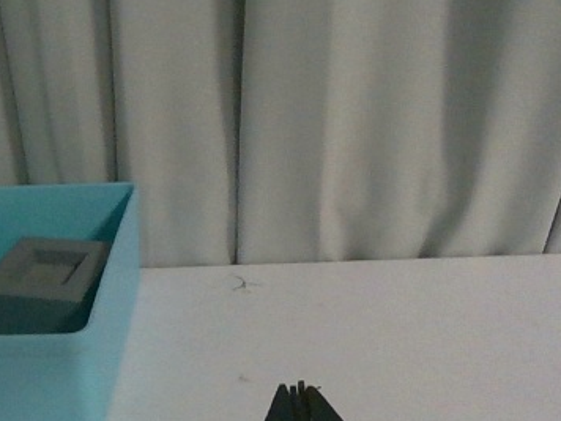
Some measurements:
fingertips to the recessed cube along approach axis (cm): 32.1
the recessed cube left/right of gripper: left
